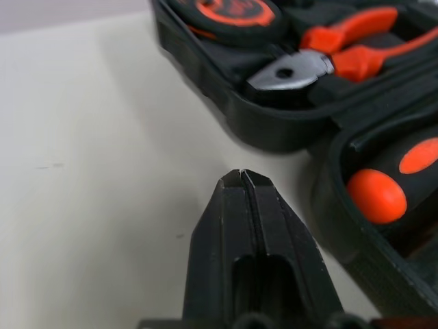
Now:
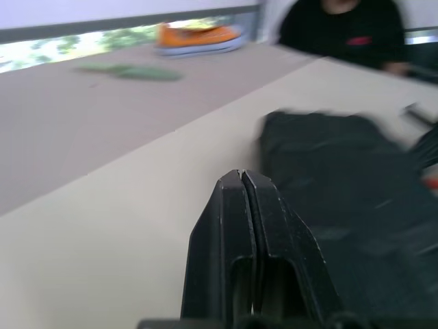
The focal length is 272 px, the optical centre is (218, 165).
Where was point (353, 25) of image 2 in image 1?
out of view
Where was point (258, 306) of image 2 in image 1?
on the gripper
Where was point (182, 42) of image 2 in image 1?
out of view
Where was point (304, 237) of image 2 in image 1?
on the gripper
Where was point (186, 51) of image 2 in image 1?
out of view
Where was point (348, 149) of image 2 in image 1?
out of view
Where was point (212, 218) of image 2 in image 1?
on the gripper
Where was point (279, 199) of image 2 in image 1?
on the gripper
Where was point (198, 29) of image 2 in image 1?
out of view
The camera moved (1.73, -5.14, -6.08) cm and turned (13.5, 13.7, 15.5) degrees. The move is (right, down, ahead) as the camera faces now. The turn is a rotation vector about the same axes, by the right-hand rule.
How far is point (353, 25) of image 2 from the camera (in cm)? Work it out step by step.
In image 1: out of view, so can't triangulate
Depth ≈ 93.1 cm
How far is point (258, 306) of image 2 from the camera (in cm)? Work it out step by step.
In image 1: it moves with the camera, so can't triangulate
Depth ≈ 6.5 cm
